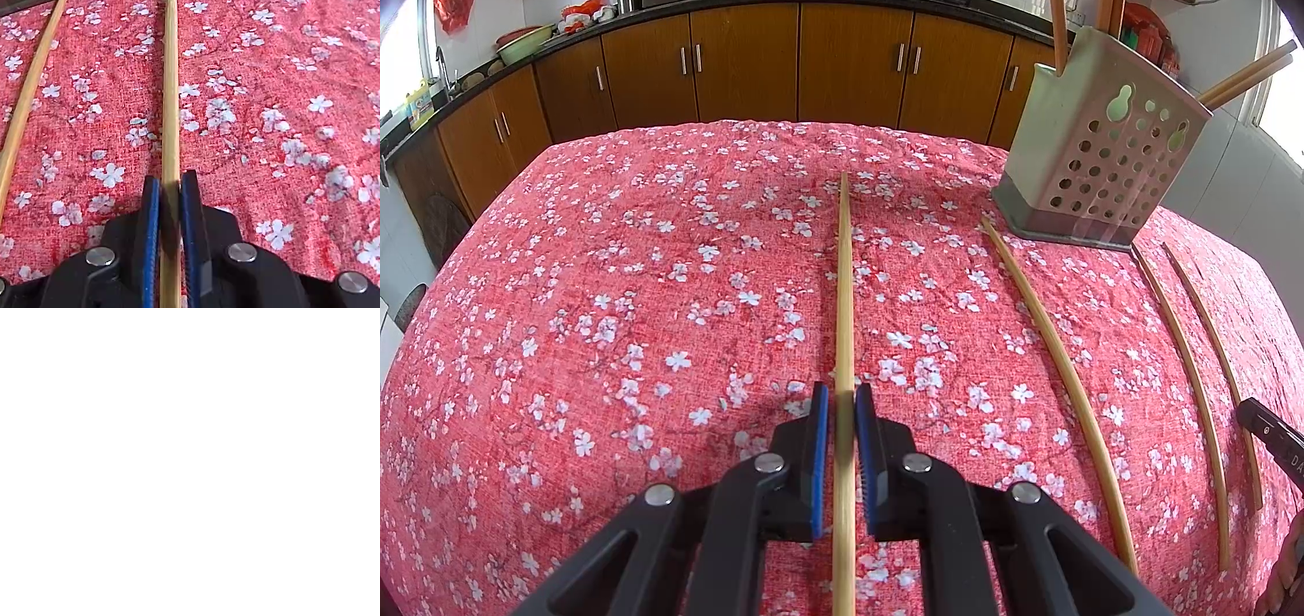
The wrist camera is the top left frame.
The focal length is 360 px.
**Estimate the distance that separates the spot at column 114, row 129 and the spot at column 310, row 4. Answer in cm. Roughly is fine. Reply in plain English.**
Around 13 cm, point to point.

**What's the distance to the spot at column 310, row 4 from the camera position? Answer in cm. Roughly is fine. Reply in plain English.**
Looks like 18 cm.

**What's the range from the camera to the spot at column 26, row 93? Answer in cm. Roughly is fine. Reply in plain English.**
Depth: 16 cm.

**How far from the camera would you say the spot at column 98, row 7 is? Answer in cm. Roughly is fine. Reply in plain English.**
Looks like 20 cm.

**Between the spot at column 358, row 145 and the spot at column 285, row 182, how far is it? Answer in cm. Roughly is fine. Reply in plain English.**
Straight line: 4 cm.

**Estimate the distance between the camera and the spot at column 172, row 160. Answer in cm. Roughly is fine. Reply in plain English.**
I'd estimate 14 cm.

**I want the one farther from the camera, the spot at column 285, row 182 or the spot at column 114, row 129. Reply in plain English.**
Probably the spot at column 114, row 129.

